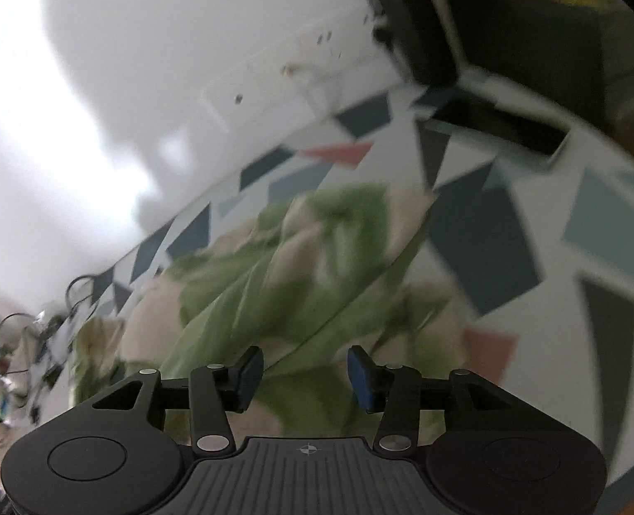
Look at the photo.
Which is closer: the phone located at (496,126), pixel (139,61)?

phone located at (496,126)

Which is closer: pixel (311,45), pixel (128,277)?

pixel (311,45)

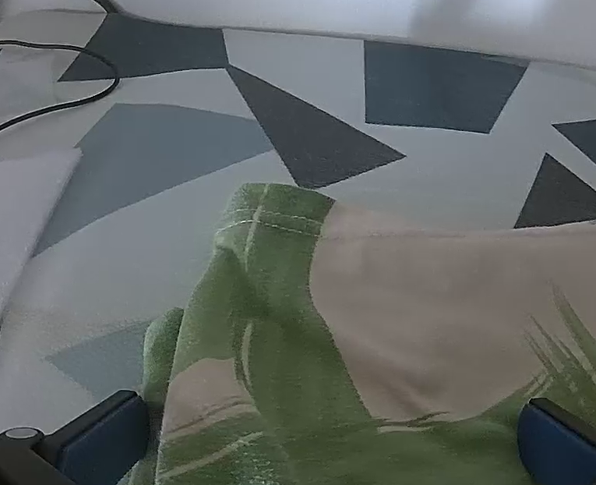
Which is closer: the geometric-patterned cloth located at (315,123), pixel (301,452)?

pixel (301,452)

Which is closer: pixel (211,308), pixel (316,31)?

pixel (211,308)

